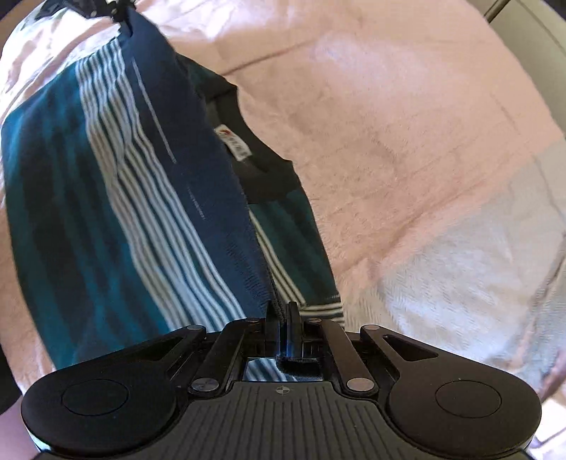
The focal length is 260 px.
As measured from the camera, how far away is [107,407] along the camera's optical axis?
4.2 cm

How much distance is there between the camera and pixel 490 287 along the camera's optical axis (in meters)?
0.241

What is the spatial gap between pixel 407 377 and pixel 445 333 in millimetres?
230

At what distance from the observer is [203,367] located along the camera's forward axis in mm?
65

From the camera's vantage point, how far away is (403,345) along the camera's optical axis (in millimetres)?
78

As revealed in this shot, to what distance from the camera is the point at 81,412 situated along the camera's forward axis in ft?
0.124

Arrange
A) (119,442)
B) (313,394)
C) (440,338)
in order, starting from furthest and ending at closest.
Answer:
1. (440,338)
2. (313,394)
3. (119,442)

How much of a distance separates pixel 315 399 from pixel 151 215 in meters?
0.211

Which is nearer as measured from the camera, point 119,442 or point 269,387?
point 119,442

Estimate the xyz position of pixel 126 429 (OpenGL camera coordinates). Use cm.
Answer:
(-3.0, -3.7, -3.8)

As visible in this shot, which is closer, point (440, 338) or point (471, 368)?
point (471, 368)

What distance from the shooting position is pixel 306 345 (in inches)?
3.84

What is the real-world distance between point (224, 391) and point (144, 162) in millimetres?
224

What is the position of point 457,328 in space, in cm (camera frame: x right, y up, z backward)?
(19.8, -8.9, -22.9)

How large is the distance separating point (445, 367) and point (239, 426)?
56mm

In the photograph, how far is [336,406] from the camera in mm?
50

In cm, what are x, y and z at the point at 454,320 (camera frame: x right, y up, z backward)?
(19.3, -7.9, -23.1)

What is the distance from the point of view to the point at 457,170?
283mm

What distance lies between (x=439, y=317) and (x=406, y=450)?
24.8 cm

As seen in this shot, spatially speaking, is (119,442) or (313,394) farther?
(313,394)

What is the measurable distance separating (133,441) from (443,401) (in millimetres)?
67

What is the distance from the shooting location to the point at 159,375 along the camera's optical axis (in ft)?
0.192

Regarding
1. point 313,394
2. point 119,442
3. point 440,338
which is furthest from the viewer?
point 440,338
